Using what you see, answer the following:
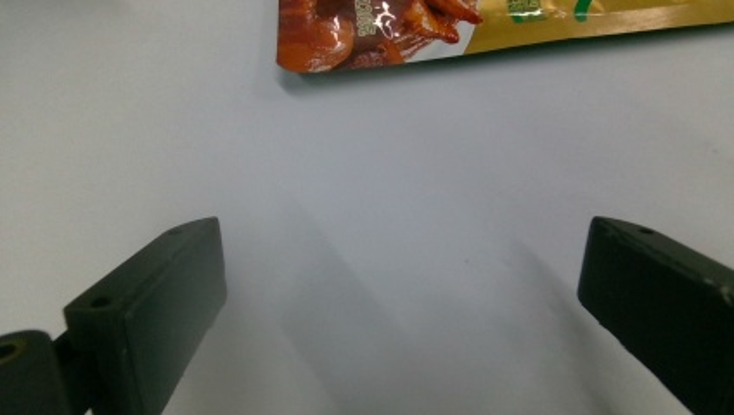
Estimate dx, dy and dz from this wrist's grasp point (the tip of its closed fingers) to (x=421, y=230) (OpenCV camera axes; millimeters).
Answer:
(9, 1, 8)

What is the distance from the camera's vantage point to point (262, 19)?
0.175 m

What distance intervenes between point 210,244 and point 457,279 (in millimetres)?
70

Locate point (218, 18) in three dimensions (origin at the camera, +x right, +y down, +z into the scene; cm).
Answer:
(-7.1, -9.1, 17.9)

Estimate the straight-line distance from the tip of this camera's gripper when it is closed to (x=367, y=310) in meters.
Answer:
0.025

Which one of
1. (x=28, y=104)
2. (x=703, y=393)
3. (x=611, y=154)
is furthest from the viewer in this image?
(x=28, y=104)

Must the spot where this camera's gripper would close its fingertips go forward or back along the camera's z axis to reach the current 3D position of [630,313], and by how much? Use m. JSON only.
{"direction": "back", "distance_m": 0.039}

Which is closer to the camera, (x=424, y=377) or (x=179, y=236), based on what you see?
(x=179, y=236)

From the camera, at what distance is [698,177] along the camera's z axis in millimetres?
118

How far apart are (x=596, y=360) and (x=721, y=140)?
87mm

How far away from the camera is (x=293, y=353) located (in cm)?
10.8

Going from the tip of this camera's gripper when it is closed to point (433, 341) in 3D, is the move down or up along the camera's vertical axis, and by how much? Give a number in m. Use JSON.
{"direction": "down", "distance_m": 0.031}

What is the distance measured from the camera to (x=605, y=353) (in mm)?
99

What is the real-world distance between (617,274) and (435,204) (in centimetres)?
5.8

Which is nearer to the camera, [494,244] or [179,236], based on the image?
[179,236]

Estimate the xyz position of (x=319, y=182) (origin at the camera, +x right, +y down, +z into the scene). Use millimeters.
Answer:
(-16, -9, 133)

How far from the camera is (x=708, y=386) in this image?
0.060 m

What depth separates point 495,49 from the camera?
0.474ft

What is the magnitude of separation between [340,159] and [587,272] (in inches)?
3.33

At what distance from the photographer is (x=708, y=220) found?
0.112 meters

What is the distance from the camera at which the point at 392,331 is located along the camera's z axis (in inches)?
4.25

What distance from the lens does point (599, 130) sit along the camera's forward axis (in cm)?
12.9

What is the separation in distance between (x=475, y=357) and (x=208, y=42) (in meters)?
0.170

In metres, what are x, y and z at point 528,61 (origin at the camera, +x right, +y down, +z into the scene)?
(0.063, -0.057, 0.146)

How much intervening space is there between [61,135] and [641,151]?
22.2cm

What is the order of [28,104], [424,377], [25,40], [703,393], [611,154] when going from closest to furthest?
[703,393] < [424,377] < [611,154] < [28,104] < [25,40]

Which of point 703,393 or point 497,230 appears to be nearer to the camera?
point 703,393
